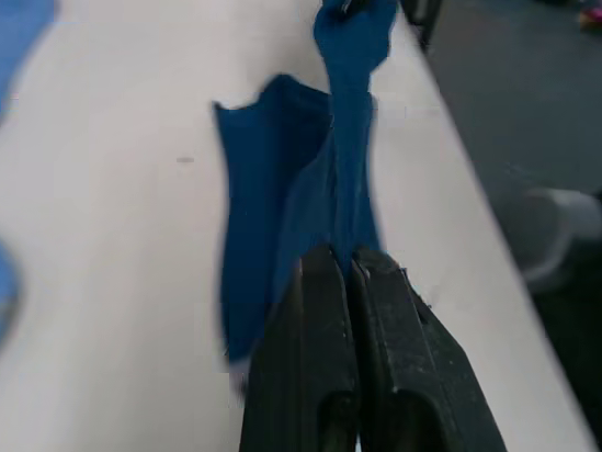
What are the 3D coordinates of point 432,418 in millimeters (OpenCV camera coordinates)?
(17, 25, 56)

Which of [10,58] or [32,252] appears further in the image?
[10,58]

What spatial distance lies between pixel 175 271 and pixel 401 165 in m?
0.14

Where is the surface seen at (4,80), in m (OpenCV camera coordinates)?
(-0.200, -0.098, 0.288)

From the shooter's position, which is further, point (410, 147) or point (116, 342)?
point (410, 147)

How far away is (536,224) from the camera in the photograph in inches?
13.69

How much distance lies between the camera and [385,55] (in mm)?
142

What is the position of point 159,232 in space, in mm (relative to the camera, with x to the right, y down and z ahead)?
(-70, 3, 216)

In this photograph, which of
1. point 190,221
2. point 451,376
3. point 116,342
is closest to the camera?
point 451,376

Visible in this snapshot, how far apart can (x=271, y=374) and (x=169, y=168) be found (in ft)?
0.66

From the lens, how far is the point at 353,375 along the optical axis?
5.9cm

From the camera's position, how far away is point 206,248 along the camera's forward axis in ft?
0.69

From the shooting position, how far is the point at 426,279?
0.674ft

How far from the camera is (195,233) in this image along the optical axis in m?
0.22

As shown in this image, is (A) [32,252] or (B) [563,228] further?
(B) [563,228]

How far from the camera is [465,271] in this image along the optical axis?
0.21 metres

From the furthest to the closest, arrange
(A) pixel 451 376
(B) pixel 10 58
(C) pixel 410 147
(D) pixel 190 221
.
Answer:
(B) pixel 10 58 → (C) pixel 410 147 → (D) pixel 190 221 → (A) pixel 451 376

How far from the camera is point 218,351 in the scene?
7.04 inches

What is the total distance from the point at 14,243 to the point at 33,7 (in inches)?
9.39

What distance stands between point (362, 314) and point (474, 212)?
181 mm

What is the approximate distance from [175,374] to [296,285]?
0.396 ft

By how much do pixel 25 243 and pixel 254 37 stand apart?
0.21 m

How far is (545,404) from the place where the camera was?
0.17 meters
